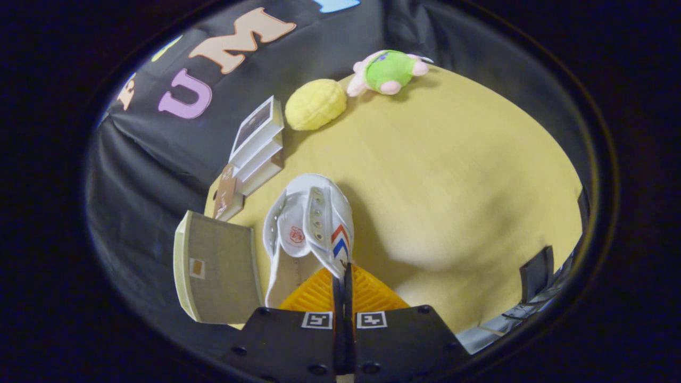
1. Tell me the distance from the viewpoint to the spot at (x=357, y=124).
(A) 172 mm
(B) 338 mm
(B) 338 mm
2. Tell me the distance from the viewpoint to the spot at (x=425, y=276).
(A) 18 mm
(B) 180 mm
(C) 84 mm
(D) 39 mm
(B) 180 mm
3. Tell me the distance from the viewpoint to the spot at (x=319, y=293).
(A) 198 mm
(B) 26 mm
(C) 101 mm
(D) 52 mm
(C) 101 mm
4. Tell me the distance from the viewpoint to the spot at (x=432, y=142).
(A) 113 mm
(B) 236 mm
(B) 236 mm
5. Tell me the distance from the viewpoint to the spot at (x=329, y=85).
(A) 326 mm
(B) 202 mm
(A) 326 mm
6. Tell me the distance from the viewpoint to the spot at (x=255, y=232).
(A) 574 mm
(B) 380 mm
(B) 380 mm
